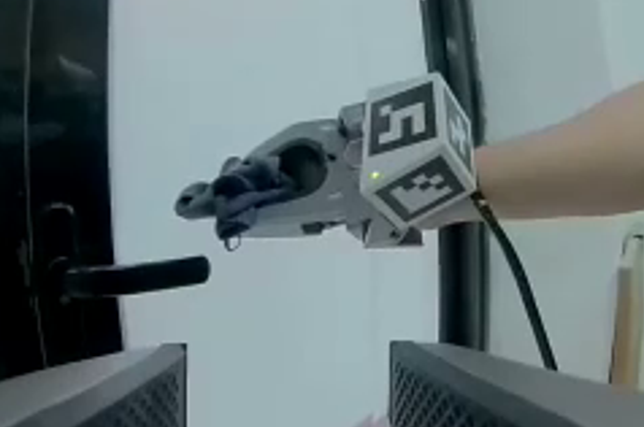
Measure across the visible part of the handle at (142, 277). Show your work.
Actual span: about 11.7 cm
Edge pixels: (60, 285), (208, 272)
Span in the image = sqrt((208 - 60)^2 + (285 - 272)^2) = 149 px
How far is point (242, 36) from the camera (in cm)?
46.9
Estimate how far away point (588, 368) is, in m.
0.72
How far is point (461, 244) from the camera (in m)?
0.86
